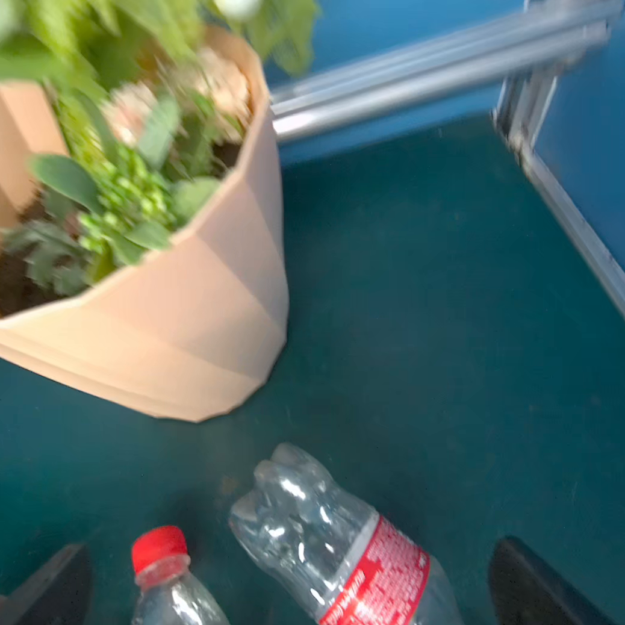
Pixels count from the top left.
If something struck the ribbed peach flowerpot on its right as seen in the photo, would the ribbed peach flowerpot move toward the middle or the edge of the frame?
the edge
To push the ribbed peach flowerpot aside, should the gripper travel along the left or right part of the frame?
left
